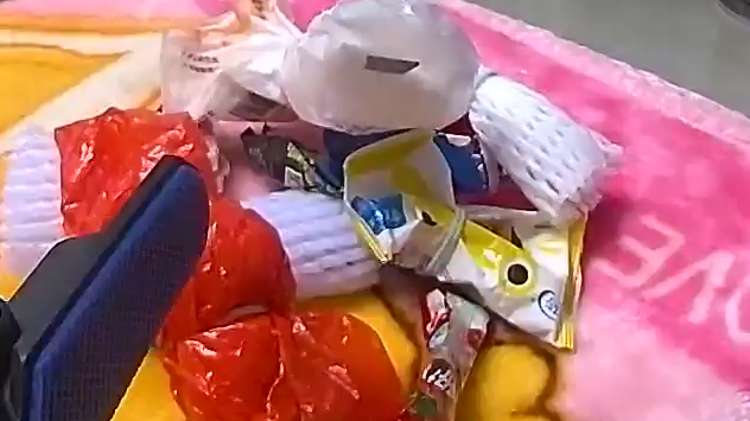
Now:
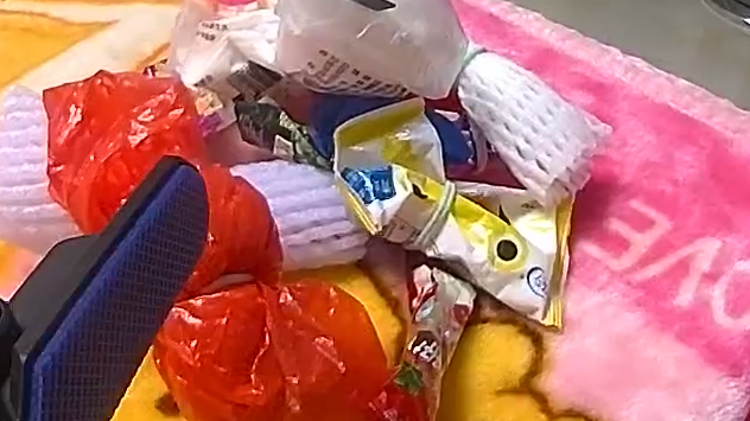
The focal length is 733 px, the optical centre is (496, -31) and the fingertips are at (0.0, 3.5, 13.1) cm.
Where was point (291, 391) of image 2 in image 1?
[306, 419]
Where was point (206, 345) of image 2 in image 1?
[222, 377]
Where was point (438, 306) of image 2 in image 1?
[451, 332]
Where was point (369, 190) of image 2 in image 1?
[379, 219]
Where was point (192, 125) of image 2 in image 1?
[202, 158]
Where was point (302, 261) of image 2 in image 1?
[314, 290]
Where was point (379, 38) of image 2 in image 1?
[389, 77]
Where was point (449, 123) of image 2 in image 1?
[459, 148]
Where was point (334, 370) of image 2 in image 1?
[348, 398]
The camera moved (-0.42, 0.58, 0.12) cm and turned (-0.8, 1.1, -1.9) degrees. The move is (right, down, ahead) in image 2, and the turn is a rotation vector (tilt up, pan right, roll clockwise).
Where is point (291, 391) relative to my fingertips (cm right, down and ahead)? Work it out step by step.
Match in image 1: (306, 419)
Lens distortion: too large to triangulate
Depth ≈ 18.0 cm
Right of the camera ≈ -5.9 cm
Down from the camera ≈ 12.2 cm
From the fingertips = (right, down, depth) - fingertips = (-5.9, 12.2, 18.0) - (0.0, 3.5, 13.1) = (-5.9, 8.7, 4.9) cm
If I closed now, would that point be between the fingertips? no
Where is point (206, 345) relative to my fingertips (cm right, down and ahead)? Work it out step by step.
Match in image 1: (222, 377)
Lens distortion: too large to triangulate
Depth ≈ 17.8 cm
Right of the camera ≈ -8.3 cm
Down from the camera ≈ 10.8 cm
From the fingertips = (right, down, depth) - fingertips = (-8.3, 10.8, 17.8) - (0.0, 3.5, 13.1) = (-8.3, 7.3, 4.7) cm
If I closed now, would that point be between the fingertips? no
